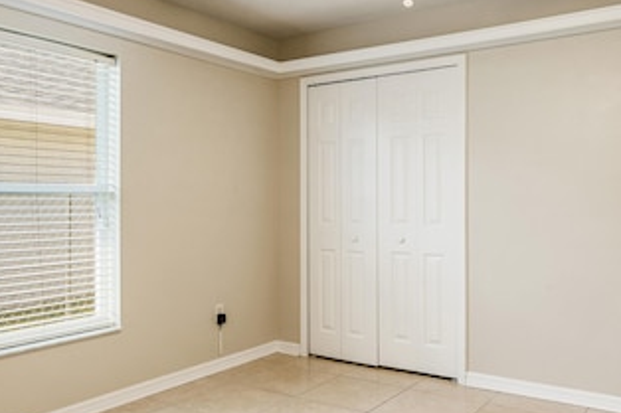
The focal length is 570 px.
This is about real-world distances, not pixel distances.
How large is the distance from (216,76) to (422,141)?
4.99 feet

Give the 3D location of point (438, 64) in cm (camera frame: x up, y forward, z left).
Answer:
(96, 382, -87)

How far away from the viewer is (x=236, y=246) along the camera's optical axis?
431cm

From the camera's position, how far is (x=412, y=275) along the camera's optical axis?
4.00 metres

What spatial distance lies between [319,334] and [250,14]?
8.07 feet

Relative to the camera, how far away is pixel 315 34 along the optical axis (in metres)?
4.55

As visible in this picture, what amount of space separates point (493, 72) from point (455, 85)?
0.85 feet

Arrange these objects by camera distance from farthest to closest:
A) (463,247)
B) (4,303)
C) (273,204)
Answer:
(273,204), (463,247), (4,303)

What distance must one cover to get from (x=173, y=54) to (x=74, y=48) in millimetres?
663

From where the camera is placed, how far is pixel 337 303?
14.4ft

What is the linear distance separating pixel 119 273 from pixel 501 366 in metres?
2.45

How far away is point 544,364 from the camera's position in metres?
3.48

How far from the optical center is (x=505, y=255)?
3592mm

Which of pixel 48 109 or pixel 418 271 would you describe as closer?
pixel 48 109

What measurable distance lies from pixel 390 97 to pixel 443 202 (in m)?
0.85

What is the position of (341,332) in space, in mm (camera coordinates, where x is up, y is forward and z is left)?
(-961, 4374, -243)

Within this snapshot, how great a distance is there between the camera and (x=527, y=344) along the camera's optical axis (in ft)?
11.6

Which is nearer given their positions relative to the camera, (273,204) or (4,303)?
(4,303)

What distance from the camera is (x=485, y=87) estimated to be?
3.64m

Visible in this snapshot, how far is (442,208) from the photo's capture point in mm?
3840

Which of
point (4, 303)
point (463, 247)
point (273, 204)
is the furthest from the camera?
point (273, 204)

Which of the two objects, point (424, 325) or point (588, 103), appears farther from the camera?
point (424, 325)

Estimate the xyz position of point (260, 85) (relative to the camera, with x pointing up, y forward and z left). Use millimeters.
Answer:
(944, 4488, 384)
